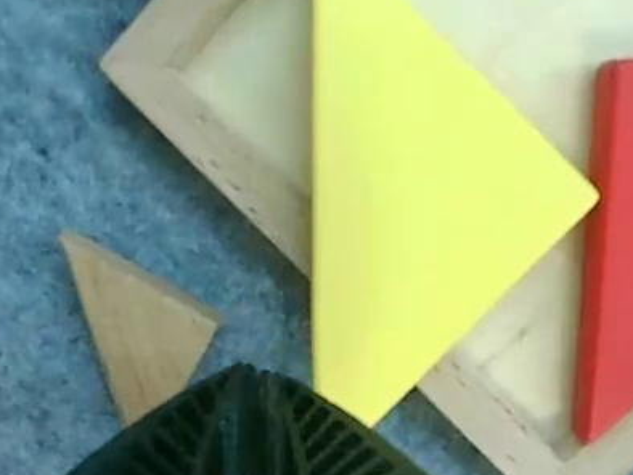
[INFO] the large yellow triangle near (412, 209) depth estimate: 124 millimeters
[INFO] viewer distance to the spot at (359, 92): 120 millimeters
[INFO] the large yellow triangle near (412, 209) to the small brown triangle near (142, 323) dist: 54 millimeters
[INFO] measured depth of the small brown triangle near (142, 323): 133 millimeters
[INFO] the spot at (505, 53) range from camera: 127 millimeters
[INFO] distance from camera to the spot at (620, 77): 119 millimeters
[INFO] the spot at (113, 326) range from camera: 134 millimeters
